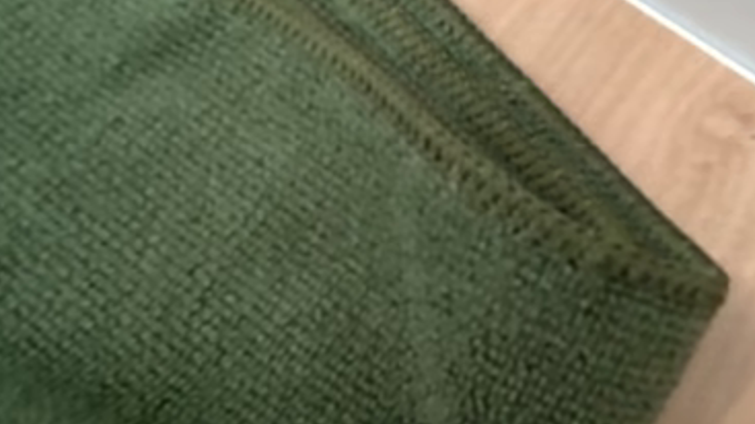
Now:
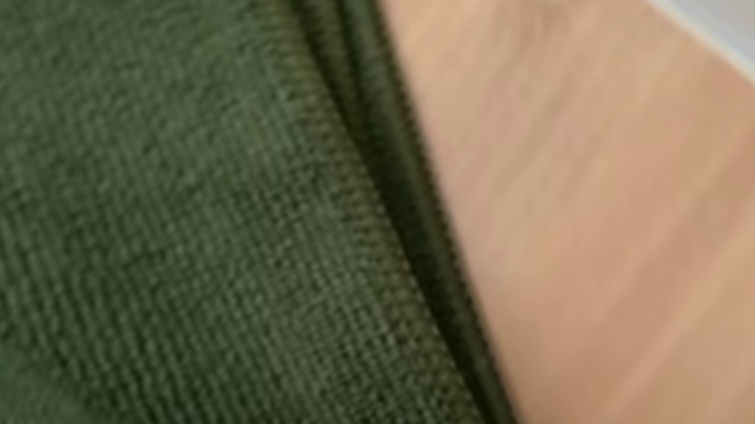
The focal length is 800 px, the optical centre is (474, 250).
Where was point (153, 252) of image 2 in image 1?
out of view
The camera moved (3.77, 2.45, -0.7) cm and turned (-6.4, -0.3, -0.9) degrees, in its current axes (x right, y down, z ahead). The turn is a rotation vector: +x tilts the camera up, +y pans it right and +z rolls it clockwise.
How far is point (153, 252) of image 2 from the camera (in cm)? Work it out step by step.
Match in image 1: out of view, so can't triangulate
Depth ≈ 12.3 cm
